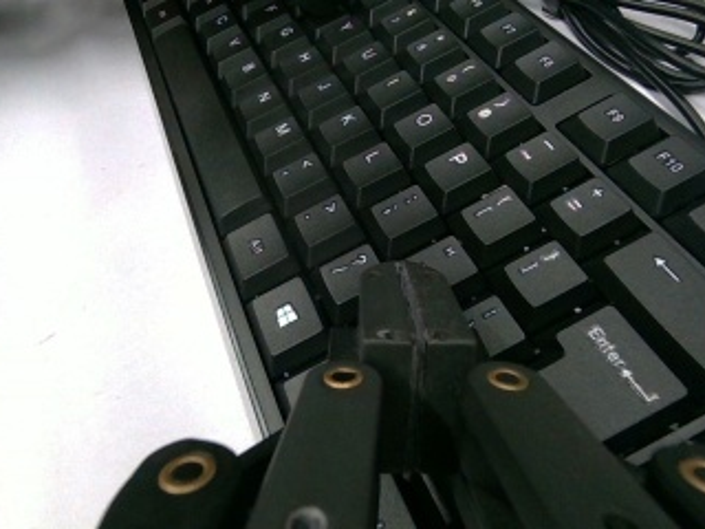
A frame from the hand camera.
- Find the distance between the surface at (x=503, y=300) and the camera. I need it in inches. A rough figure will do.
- 4 inches.
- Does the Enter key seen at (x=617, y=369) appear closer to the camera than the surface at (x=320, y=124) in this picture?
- Yes.
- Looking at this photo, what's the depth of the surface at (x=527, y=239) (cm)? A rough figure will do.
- 12 centimeters.
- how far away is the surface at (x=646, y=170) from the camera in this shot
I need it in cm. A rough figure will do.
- 11 centimeters.
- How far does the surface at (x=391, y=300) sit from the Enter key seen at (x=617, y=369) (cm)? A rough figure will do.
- 5 centimeters.
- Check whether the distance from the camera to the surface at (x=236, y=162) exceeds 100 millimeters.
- Yes.
